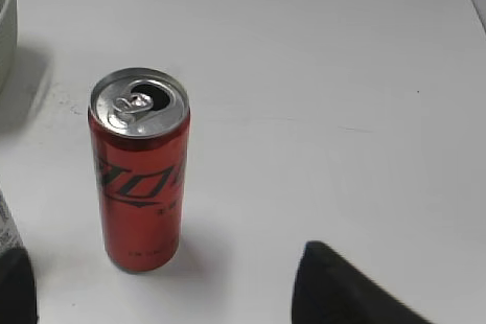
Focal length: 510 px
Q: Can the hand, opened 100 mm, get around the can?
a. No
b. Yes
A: b.
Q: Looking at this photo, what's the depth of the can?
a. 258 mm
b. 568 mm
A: a.
